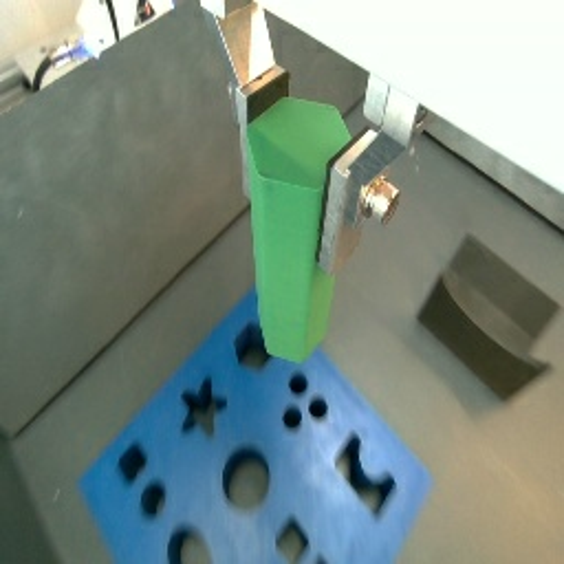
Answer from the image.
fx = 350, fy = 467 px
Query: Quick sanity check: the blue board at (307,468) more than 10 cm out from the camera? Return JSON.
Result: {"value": true}
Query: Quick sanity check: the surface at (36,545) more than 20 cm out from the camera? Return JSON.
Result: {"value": true}
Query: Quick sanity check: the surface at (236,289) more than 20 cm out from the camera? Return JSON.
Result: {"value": true}
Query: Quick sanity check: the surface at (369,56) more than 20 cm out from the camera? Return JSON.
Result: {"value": false}
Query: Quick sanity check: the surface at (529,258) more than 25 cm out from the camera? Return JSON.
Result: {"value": true}
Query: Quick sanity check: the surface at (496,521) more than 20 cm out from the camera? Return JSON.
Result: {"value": true}
